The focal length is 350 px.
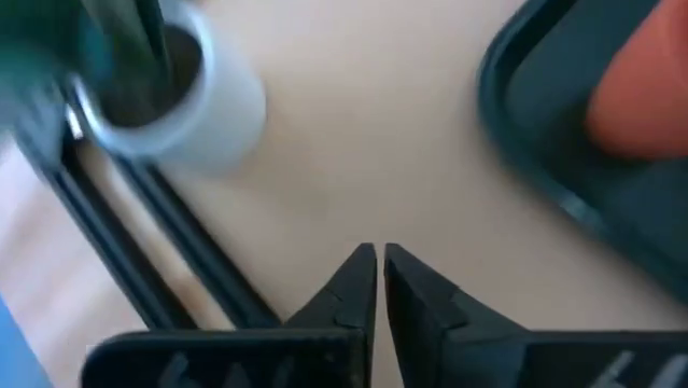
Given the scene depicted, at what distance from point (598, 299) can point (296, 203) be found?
206 millimetres

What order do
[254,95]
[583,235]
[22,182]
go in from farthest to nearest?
[22,182]
[254,95]
[583,235]

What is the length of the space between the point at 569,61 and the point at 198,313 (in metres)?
0.32

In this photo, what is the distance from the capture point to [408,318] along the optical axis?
7.5 cm

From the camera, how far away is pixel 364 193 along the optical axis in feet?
0.82

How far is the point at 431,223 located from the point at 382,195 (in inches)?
1.51

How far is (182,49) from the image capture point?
21.7cm

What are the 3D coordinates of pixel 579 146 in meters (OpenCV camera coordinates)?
(0.149, -0.030, 0.217)

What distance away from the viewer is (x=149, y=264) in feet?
0.91

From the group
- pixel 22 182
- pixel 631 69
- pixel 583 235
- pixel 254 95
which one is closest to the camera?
pixel 631 69

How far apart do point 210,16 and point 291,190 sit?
170mm

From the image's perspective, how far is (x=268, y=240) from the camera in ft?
0.85

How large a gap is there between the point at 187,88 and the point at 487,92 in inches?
7.58

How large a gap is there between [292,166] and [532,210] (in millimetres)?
169

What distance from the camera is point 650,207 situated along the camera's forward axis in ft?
0.67

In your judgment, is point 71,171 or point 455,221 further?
point 71,171

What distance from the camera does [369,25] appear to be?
26.4 cm

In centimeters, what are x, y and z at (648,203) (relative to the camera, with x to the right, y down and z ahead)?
(18.3, 0.5, 20.5)

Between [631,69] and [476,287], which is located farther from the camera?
[476,287]

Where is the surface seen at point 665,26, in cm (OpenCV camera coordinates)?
(13.9, -7.2, 14.9)

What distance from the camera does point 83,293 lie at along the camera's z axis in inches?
10.92

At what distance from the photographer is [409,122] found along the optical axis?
0.25 m
